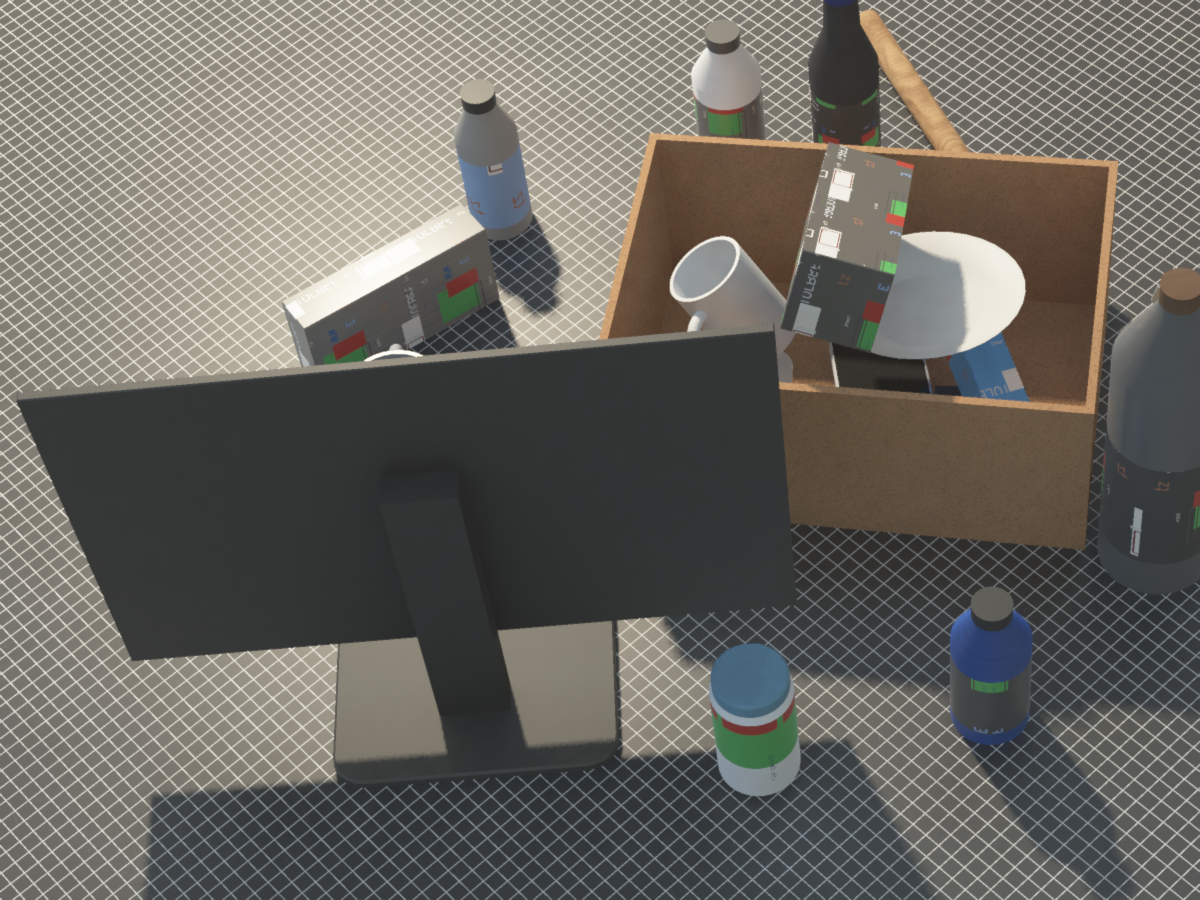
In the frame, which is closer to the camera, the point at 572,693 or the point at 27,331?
the point at 572,693

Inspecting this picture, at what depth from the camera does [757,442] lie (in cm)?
177.6

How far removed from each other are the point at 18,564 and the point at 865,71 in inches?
32.29

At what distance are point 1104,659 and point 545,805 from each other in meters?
0.440

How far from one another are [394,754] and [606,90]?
73.8cm

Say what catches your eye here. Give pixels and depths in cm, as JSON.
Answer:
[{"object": "plate", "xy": [947, 296], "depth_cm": 205.5}]

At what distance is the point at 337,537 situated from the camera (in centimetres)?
184.8

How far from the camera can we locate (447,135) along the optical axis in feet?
7.859

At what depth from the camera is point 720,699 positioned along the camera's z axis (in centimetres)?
183.7

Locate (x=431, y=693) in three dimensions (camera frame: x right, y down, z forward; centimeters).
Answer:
(-13.1, 18.9, 200.0)

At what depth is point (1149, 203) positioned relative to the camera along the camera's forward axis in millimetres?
2250

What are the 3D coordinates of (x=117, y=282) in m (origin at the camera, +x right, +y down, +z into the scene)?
(-0.435, -0.151, 2.323)

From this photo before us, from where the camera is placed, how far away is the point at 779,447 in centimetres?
178.1

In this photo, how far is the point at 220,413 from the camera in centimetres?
173.5

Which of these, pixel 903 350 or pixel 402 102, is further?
pixel 402 102

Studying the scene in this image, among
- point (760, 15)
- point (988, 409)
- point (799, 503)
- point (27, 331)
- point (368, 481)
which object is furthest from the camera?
point (760, 15)

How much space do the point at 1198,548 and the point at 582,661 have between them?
479 millimetres

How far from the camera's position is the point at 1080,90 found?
2.344 metres
